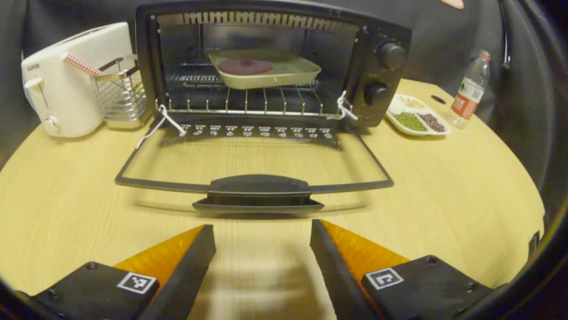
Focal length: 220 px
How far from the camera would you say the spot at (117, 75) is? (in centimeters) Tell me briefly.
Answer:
In camera coordinates, the spot at (117, 75) has a depth of 19.9 centimeters.
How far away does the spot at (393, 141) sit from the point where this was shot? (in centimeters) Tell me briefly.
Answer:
The range from the camera to the spot at (393, 141) is 34.7 centimeters.
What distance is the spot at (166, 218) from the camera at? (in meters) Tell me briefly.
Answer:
In camera coordinates, the spot at (166, 218) has a depth of 0.196 meters.
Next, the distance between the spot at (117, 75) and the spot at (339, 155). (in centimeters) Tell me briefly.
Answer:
The straight-line distance between the spot at (117, 75) and the spot at (339, 155) is 33.0 centimeters.
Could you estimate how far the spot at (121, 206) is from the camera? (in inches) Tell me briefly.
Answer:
The spot at (121, 206) sits 7.6 inches from the camera.
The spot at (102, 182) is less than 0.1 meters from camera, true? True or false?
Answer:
false
